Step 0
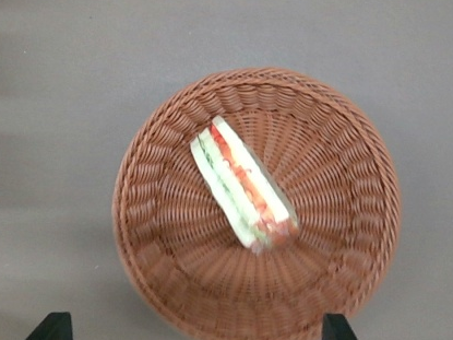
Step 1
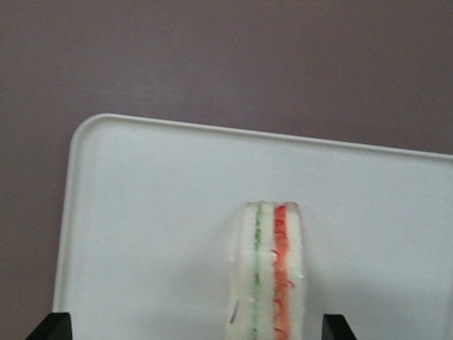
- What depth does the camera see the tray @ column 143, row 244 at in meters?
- approximately 0.395 m
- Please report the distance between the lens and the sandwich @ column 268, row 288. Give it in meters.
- approximately 0.326 m
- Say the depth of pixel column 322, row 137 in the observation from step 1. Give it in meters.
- approximately 0.391 m
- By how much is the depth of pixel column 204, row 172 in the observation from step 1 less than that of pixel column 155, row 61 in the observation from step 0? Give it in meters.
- 0.086 m
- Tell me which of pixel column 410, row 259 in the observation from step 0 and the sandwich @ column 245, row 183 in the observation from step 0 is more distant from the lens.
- pixel column 410, row 259 in the observation from step 0
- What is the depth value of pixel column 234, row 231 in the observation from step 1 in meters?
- approximately 0.392 m
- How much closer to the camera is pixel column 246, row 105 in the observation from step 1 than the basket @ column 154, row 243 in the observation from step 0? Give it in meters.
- 0.071 m
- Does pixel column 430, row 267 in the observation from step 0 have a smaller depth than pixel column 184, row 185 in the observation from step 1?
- no
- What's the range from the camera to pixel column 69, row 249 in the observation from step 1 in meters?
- approximately 0.397 m
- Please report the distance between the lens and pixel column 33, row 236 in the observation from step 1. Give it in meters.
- approximately 0.402 m
